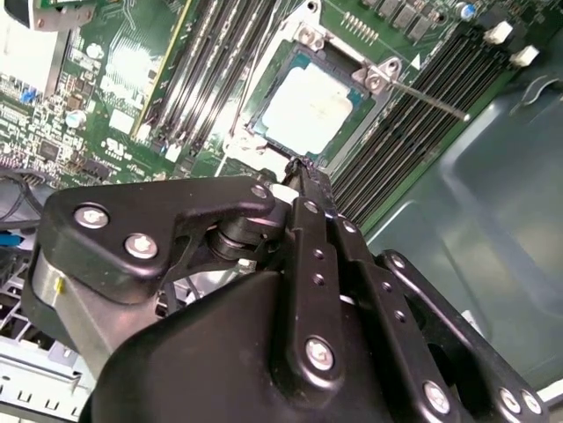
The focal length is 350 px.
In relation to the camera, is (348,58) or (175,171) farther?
(175,171)

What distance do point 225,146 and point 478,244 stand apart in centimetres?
15.6

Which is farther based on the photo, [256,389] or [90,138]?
[90,138]

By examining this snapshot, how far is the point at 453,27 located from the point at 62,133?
0.245 metres

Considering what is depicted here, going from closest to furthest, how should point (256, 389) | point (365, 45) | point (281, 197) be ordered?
1. point (256, 389)
2. point (281, 197)
3. point (365, 45)

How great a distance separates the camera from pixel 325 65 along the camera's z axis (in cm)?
19.6

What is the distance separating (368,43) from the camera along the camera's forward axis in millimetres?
193

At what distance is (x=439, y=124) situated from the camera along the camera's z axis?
215 millimetres

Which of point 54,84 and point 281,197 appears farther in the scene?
point 54,84

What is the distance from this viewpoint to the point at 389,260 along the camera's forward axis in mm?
122

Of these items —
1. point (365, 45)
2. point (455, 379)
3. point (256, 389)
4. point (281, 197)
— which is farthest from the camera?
point (365, 45)

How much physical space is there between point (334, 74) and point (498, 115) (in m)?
0.102

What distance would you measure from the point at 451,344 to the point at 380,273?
0.029 m

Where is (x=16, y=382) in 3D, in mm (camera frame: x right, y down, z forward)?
(-182, 120, 237)

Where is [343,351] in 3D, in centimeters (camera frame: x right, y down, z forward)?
(1.2, 2.8, 6.8)

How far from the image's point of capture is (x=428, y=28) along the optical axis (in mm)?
188

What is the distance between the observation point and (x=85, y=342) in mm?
68

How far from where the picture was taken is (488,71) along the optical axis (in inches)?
7.75

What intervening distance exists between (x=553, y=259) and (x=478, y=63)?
116 mm

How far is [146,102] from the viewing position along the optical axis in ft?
0.592

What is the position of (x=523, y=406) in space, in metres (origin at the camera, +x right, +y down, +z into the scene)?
(0.058, 0.047, 0.082)

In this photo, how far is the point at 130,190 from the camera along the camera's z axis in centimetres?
8.6

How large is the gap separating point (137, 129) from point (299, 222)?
4.90 inches
